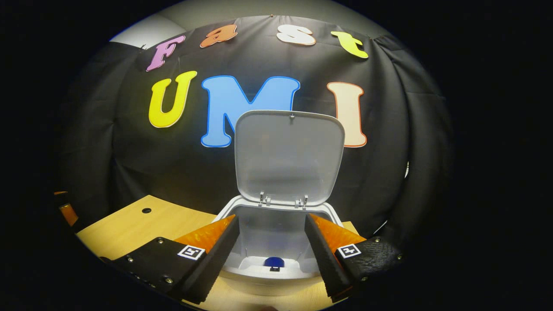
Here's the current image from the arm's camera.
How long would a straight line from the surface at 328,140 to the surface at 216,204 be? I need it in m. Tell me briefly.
The estimated distance from the surface at 216,204 to the surface at 328,140 is 0.516 meters.

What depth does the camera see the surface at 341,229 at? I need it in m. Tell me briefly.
The surface at 341,229 is at a depth of 0.099 meters.

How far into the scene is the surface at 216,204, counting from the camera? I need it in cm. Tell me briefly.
From the lens, the surface at 216,204 is about 51.2 centimeters away.

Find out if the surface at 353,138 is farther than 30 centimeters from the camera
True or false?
true

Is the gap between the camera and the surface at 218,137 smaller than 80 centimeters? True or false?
true

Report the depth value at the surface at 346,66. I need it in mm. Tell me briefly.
Measured from the camera, the surface at 346,66 is 420 millimeters away.

